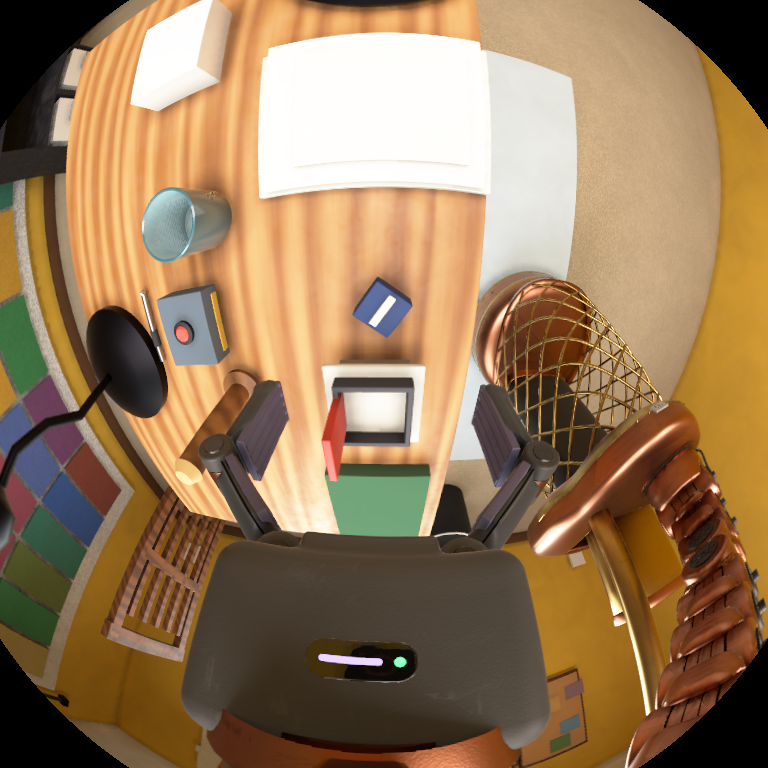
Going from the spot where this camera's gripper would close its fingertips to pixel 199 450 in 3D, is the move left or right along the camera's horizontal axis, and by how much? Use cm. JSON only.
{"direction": "left", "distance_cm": 6.7}

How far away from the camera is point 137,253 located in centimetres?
29.2

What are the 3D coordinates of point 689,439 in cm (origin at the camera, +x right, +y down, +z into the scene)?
(62.4, 11.3, 30.9)

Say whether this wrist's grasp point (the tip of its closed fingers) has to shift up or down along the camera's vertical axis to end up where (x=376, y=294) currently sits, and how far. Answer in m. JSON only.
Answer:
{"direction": "up", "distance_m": 0.115}

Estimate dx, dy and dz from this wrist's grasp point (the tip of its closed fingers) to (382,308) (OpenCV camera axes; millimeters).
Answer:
(0, -99, 187)

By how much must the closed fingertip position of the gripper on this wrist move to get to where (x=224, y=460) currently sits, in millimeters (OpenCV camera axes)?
(-56, 19, -49)

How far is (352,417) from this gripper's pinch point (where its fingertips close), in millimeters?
255

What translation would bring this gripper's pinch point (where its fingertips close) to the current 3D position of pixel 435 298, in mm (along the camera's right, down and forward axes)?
(70, -122, 214)

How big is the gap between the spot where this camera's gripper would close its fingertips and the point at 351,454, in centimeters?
39.7

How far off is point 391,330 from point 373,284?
6.2cm

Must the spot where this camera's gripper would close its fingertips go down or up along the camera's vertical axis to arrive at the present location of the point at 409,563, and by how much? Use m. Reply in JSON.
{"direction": "down", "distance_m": 0.028}

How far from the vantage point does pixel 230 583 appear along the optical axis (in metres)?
0.040

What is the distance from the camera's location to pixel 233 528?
7.401 ft

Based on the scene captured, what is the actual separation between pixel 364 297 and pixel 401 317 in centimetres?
5.1

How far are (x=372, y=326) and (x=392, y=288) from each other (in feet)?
0.176

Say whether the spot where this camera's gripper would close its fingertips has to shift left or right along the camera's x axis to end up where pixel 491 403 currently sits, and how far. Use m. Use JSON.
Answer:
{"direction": "right", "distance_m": 0.049}

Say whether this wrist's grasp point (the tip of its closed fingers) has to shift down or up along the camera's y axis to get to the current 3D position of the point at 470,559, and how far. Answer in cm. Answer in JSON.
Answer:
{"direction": "down", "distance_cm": 2.8}

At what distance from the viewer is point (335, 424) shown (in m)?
0.304

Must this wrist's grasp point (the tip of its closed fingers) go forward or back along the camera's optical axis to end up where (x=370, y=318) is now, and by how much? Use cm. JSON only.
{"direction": "forward", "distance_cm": 19.8}

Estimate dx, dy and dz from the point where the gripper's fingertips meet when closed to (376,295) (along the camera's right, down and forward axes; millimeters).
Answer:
(-7, -114, 182)
